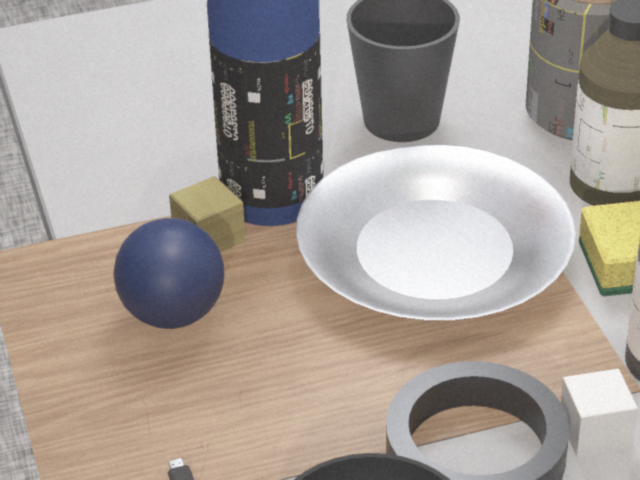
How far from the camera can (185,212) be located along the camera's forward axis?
1.08 meters

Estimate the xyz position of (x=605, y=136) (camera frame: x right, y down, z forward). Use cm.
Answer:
(18.2, -6.6, 109.8)

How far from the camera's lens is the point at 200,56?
1.28 m

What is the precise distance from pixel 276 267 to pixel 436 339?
0.12m

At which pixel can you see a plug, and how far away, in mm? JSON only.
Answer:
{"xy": [179, 470], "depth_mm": 950}

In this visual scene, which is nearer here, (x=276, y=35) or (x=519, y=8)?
(x=276, y=35)

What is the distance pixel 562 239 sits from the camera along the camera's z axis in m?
1.08

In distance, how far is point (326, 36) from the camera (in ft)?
4.27

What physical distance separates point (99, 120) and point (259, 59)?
218 millimetres

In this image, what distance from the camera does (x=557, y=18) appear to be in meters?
1.13

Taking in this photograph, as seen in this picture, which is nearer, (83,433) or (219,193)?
(83,433)

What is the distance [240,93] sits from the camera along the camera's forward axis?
1061 millimetres

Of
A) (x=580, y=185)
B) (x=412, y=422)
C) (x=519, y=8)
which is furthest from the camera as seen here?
(x=519, y=8)

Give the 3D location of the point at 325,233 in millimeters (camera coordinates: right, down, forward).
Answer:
(4, -4, 1096)

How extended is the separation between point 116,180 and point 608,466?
40.2cm

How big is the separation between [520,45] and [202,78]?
23.9 cm

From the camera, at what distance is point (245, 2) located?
1.03 meters

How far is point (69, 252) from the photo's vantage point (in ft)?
3.63

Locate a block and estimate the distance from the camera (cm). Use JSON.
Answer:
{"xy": [599, 413], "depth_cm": 94.2}
